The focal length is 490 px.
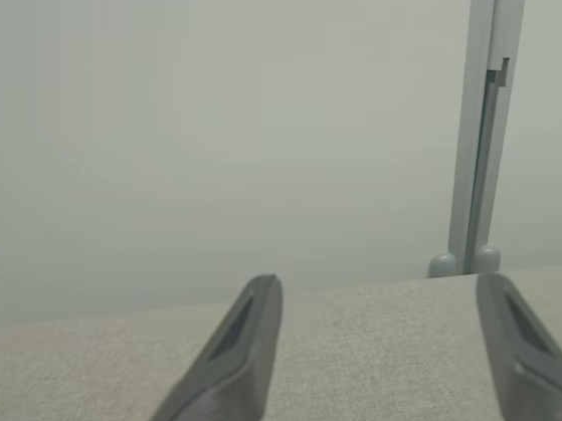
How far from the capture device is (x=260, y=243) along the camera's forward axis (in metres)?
0.654

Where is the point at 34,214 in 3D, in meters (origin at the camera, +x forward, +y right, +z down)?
(0.628, -0.274, 0.007)

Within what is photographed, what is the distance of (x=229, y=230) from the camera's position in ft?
2.120

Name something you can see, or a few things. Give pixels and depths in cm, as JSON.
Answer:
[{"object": "grey post", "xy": [486, 69], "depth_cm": 59.4}]

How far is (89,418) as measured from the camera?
0.269m

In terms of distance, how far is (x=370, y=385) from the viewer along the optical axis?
26.0 cm

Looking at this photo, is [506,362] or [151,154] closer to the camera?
[506,362]

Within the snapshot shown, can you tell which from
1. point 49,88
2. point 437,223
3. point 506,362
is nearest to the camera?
point 506,362

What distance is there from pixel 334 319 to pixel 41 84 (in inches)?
16.68

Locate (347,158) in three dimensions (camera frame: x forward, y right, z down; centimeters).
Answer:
(61.9, 8.5, -6.6)

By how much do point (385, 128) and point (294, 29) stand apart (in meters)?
0.154

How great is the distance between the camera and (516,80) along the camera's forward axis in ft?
1.968

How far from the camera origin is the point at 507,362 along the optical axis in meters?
0.076

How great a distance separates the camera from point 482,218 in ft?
2.192

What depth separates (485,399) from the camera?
9.29 inches

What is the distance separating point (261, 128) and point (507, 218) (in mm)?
369

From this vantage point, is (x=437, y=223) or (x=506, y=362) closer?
(x=506, y=362)

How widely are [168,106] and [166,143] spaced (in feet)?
0.138
